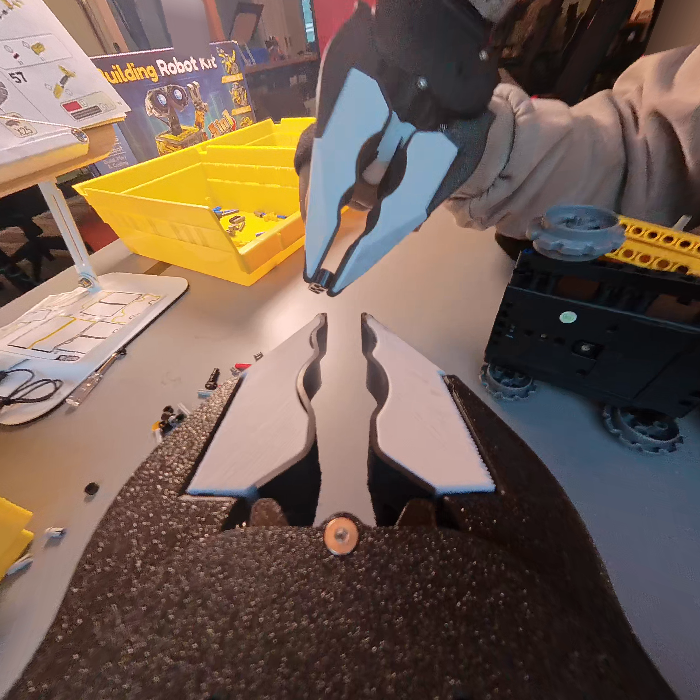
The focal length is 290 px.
Length of the straight line joining the worktop at 435,303 and pixel 176,458?
=> Measured point to point, the worktop at 435,303 and pixel 176,458 are 287 millimetres apart.
Looking at this photo, what's the depth of the worktop at 435,303?
=> The estimated depth of the worktop at 435,303 from the camera is 313 millimetres.
Please estimate how far pixel 430,509 lies from pixel 610,533.
=> Measured point to point, pixel 430,509 and pixel 610,533 are 175 millimetres apart.
Estimate the camera's range to pixel 176,458.
=> In camera coordinates, pixel 176,458 has a depth of 69 millimetres.
